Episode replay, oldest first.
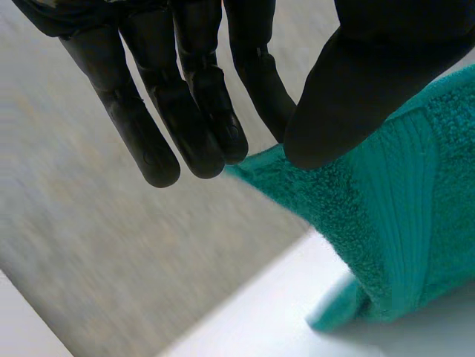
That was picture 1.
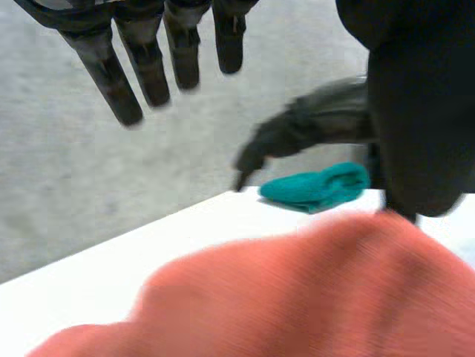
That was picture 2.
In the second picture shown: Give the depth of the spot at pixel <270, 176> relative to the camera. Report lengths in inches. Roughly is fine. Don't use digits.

Forty-four inches.

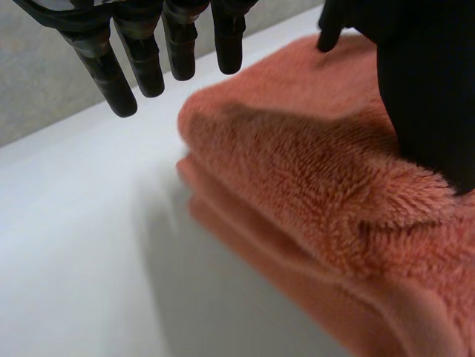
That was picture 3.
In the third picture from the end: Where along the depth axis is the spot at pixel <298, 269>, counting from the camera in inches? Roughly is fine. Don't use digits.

Twenty-three inches.

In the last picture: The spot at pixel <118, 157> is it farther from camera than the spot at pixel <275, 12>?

No.

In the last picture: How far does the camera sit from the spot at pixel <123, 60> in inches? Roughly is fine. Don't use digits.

Twenty-three inches.

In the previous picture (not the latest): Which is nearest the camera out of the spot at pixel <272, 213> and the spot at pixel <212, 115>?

The spot at pixel <272, 213>.

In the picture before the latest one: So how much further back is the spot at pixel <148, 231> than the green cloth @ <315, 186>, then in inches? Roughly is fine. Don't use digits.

Four inches.

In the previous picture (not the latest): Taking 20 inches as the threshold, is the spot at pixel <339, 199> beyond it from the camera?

Yes.

